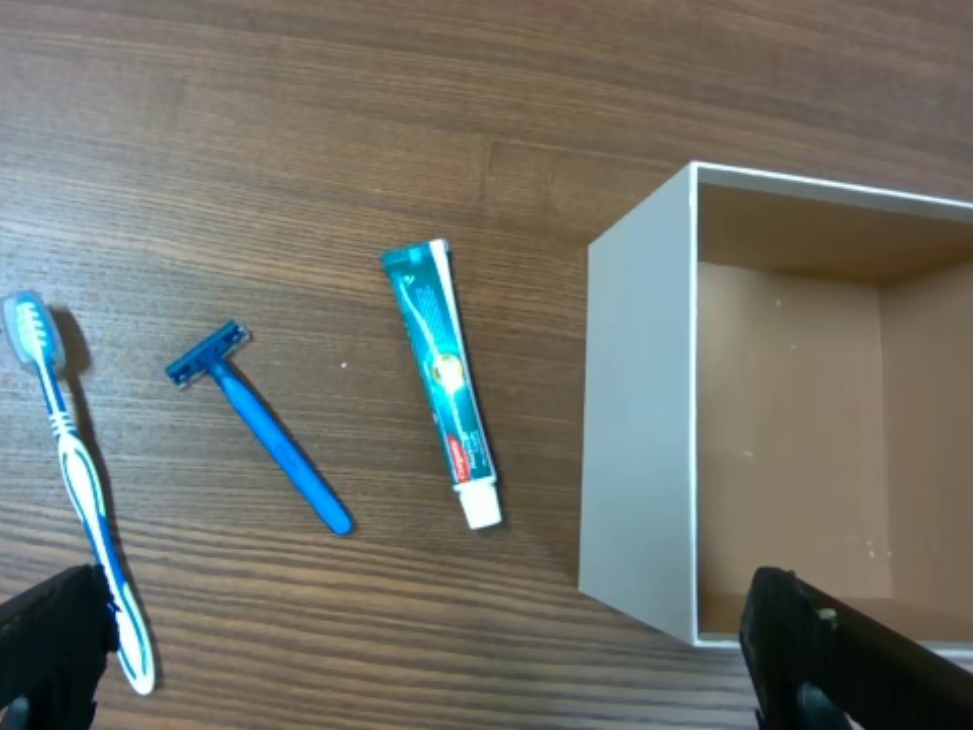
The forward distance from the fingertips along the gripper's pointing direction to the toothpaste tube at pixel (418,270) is 0.250 m.
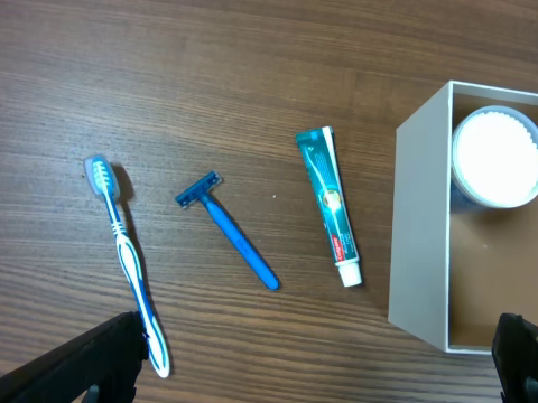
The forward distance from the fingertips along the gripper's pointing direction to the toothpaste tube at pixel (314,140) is 0.251 m.
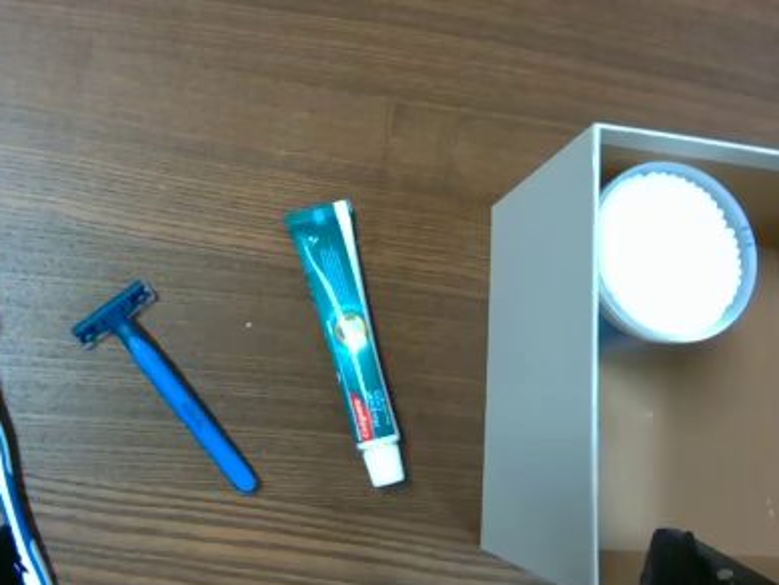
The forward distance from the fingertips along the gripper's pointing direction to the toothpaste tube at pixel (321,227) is 0.251 m.
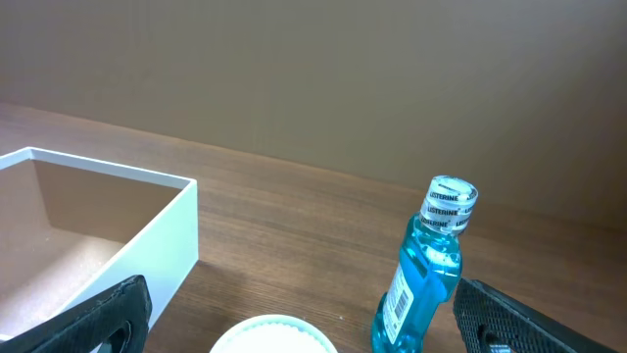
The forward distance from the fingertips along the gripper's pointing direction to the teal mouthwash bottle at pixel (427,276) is 0.098 m.
